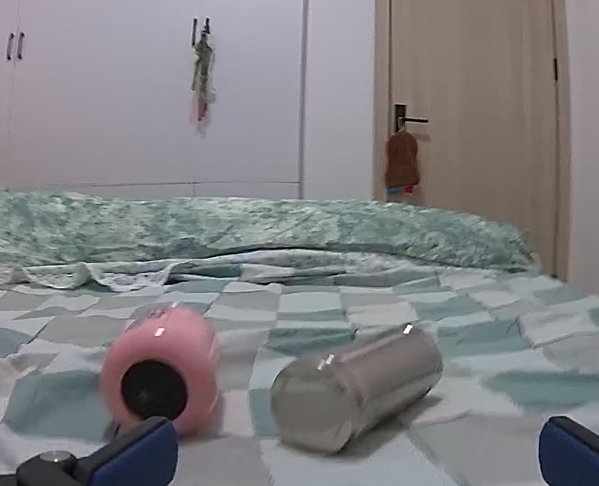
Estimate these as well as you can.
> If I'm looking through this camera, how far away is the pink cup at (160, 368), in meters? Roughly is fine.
0.36 meters
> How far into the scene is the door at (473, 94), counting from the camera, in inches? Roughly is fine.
93 inches
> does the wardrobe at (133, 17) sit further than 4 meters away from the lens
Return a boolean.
False
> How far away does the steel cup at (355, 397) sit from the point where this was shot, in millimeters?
331 millimeters
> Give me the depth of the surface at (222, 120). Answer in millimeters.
2305 millimeters
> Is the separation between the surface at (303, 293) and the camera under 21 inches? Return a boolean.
False
